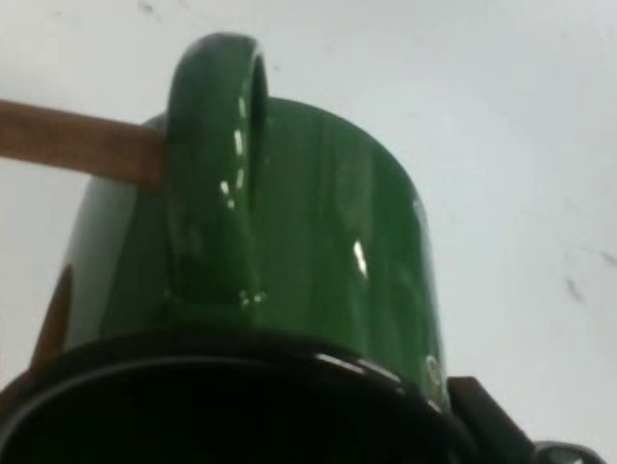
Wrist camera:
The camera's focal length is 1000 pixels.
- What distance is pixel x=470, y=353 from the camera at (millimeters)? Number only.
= 425
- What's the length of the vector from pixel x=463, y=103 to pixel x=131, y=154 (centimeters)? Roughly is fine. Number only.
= 37
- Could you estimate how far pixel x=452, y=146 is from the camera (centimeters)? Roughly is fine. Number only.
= 49
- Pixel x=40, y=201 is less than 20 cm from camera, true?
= no
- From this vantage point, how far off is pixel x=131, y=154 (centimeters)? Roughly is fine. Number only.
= 15
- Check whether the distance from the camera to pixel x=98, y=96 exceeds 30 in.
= no
